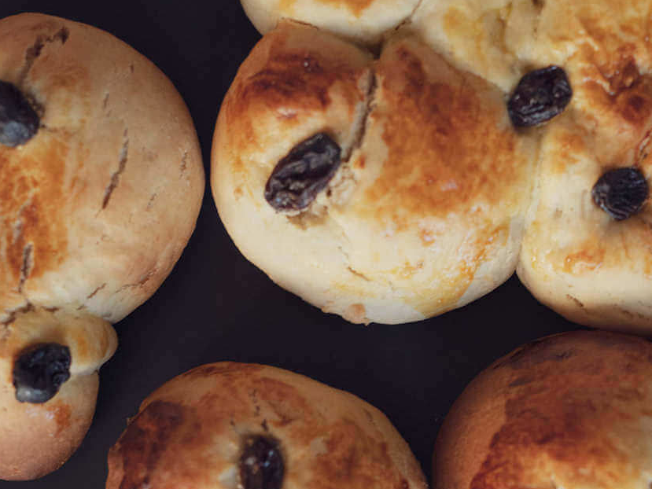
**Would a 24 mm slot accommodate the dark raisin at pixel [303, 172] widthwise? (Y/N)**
Y

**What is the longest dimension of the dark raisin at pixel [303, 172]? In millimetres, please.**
18

